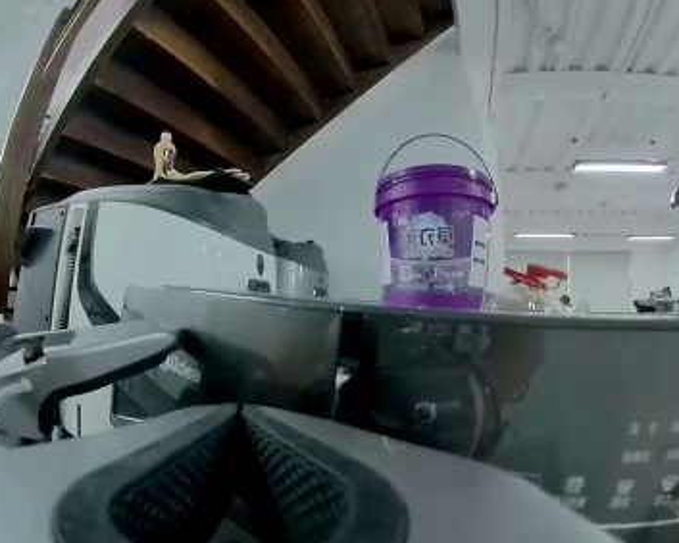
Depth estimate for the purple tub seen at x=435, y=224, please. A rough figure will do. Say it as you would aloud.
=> Thirty-six centimetres.
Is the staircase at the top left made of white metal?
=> No, it's dark brown and looks wooden.
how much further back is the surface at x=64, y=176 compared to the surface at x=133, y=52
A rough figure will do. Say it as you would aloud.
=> Sixteen centimetres.
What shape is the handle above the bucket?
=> A curved arch
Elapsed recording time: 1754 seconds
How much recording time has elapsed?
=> The elapsed recording time is 1754 seconds.
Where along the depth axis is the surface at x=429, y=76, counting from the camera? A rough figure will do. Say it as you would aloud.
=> One hundred sixty-three centimetres.
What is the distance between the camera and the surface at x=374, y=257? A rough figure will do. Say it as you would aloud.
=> One hundred sixty-five centimetres.
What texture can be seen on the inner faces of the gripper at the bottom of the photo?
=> They have a dark, bumpy grid-like texture.
